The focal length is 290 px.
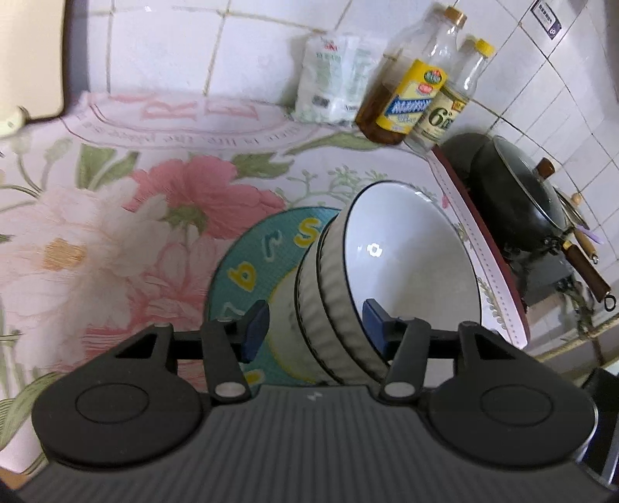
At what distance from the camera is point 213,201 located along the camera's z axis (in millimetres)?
273

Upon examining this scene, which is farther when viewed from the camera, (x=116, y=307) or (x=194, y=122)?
(x=194, y=122)

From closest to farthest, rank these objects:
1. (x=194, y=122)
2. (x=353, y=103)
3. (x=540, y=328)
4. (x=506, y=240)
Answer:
(x=194, y=122) < (x=353, y=103) < (x=506, y=240) < (x=540, y=328)

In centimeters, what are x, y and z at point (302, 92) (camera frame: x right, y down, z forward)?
(-1.4, -20.7, 37.2)

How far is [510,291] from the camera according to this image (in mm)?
390

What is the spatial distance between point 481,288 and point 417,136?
0.939 feet

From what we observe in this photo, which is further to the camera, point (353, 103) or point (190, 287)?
point (353, 103)

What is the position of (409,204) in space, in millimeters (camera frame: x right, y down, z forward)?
(58, -20, 164)

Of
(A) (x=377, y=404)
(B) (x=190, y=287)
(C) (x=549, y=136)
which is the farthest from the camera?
(C) (x=549, y=136)

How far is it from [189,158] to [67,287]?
0.187 meters

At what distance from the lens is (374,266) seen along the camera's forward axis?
0.172m

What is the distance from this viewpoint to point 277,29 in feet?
1.011

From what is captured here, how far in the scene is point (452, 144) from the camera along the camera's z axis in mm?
590

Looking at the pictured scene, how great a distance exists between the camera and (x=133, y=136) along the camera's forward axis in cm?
27.5

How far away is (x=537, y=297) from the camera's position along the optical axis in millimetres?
622

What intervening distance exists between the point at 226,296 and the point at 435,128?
17.60 inches

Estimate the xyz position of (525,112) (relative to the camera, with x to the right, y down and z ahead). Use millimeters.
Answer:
(533, -315, 525)

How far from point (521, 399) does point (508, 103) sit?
69.6 centimetres

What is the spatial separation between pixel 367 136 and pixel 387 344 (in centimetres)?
41.7

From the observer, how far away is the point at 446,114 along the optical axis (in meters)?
0.424

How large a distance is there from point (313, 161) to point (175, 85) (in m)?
0.230

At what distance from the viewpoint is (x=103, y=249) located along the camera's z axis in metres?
0.202
